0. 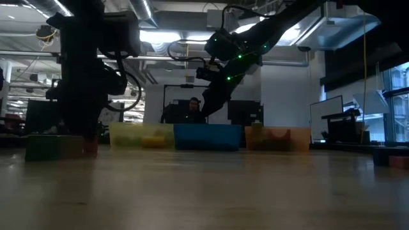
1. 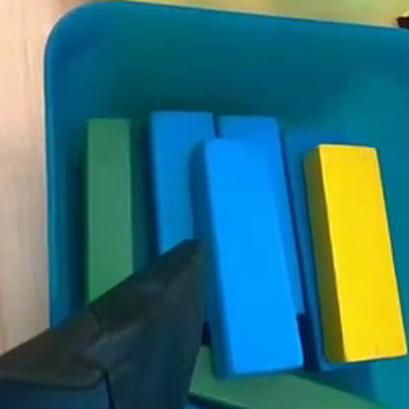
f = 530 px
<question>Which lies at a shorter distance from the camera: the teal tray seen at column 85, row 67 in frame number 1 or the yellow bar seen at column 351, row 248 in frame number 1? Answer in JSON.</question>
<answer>{"value": "teal tray"}</answer>
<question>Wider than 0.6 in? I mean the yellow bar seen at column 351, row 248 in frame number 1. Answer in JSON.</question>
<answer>{"value": true}</answer>
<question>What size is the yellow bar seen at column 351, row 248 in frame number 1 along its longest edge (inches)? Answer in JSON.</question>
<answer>{"value_in": 3.0}</answer>
